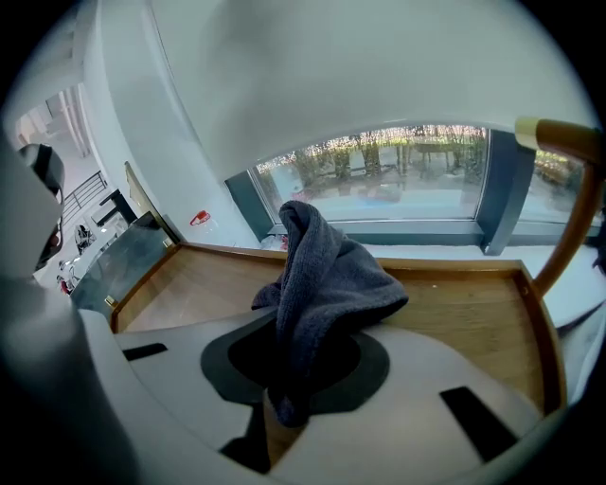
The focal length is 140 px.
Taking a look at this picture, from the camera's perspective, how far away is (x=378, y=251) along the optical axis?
44.9 centimetres

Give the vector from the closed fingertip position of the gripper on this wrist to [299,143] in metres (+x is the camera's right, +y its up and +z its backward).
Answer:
(-0.001, 0.260, -0.170)

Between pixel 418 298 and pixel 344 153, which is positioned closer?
pixel 418 298

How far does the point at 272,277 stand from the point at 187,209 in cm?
43.9

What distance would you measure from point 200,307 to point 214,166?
473 mm

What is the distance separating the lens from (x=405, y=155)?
39.7 cm

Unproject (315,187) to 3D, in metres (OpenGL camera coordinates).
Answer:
(0.060, 0.243, -0.648)

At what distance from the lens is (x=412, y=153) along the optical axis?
1.244ft

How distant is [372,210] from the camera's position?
0.557 metres

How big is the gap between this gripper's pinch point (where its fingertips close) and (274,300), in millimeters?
16

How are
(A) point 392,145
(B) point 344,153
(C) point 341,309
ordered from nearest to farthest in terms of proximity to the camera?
1. (C) point 341,309
2. (A) point 392,145
3. (B) point 344,153

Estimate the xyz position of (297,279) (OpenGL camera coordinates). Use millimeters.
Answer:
(-3, -25, -85)

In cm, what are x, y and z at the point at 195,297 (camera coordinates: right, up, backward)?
(-15.5, -8.6, -16.8)

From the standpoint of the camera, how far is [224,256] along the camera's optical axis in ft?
0.748

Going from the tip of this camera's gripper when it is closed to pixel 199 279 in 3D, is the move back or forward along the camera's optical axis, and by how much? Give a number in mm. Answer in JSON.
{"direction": "forward", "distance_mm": 93}

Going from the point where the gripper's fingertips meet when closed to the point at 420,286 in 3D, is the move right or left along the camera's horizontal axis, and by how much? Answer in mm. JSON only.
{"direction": "right", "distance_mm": 105}

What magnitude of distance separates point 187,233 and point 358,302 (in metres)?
0.522

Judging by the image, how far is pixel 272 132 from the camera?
28.1 cm

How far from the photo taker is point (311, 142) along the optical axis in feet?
0.870

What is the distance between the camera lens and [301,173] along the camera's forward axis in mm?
634

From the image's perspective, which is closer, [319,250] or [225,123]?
[319,250]

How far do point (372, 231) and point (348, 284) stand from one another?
0.432 meters

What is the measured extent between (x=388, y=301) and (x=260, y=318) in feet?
0.268

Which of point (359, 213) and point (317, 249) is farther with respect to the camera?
point (359, 213)

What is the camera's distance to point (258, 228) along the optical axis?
2.114 feet

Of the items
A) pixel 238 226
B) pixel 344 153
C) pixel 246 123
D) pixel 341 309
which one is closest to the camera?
pixel 341 309

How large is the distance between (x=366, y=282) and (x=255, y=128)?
0.392 m
